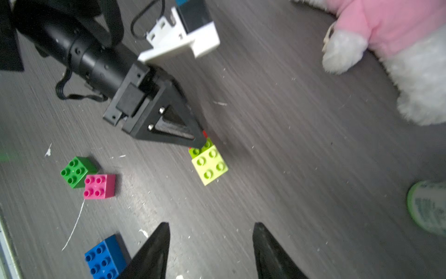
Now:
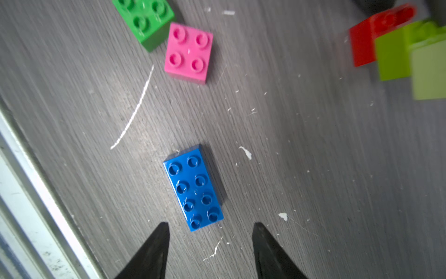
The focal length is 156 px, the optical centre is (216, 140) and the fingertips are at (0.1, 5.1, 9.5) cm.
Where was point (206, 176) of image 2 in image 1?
[109, 258]
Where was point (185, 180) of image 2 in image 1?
[97, 263]
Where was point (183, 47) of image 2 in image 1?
[92, 185]
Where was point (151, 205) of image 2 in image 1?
out of view
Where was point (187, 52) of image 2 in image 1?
[94, 186]
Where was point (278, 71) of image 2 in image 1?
[154, 178]
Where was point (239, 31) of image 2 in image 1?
[129, 163]
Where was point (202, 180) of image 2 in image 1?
[106, 261]
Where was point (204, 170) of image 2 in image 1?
[108, 254]
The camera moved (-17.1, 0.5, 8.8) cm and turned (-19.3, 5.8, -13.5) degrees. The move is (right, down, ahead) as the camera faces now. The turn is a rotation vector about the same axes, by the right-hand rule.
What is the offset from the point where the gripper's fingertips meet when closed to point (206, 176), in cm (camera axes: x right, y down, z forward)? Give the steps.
Same point in image 1: (109, 258)
Lens distortion: small
Without the rotation = (109, 258) rotated by (19.3, -5.8, 13.5) degrees = (85, 170)
Parallax in x = 85 - 206 = -121 px
Pixels from centre = 85 - 216 = -131 px
Depth = (focal length · move right - pixels from centre · move ahead) / parallax = (156 · (-17.1) - (-131) · 8.8) / (-121) = (-2667.6 - (-1152.8)) / (-121) = -1514.8 / (-121) = 12.5 cm
Right of the camera ≈ -0.9 cm
Down from the camera ≈ 2.7 cm
Offset = (right, down, depth) - fingertips = (-0.9, 2.7, 12.5) - (0.1, 5.1, 9.5) = (-1.0, -2.4, 3.0) cm
Is that point where the fingertips would close? no
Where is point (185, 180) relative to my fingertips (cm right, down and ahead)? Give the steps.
Same point in image 1: (97, 263)
Lens distortion: small
Without the rotation = (97, 263) rotated by (19.3, -5.8, 13.5) degrees = (73, 172)
Parallax in x = 73 - 185 = -112 px
Pixels from centre = 73 - 216 = -143 px
Depth = (focal length · move right - pixels from centre · move ahead) / parallax = (156 · (-17.1) - (-143) · 8.8) / (-112) = (-2667.6 - (-1258.4)) / (-112) = -1409.2 / (-112) = 12.6 cm
Right of the camera ≈ -2.5 cm
Down from the camera ≈ 3.0 cm
Offset = (right, down, depth) - fingertips = (-2.5, 3.0, 12.6) - (0.1, 5.1, 9.5) = (-2.6, -2.1, 3.1) cm
Is that point where the fingertips would close? no
